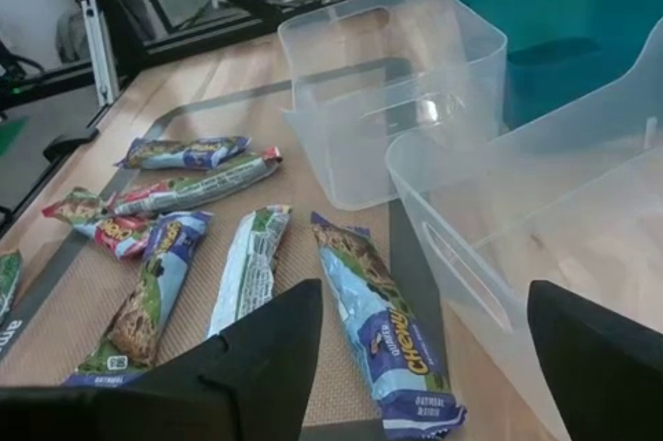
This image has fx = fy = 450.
### Quick one: is the blue bar under 0.77 inches wide? Reply YES or NO.
NO

### For this image, determine the depth of the blue bar. Give it in inches. Roughly is fine.
7

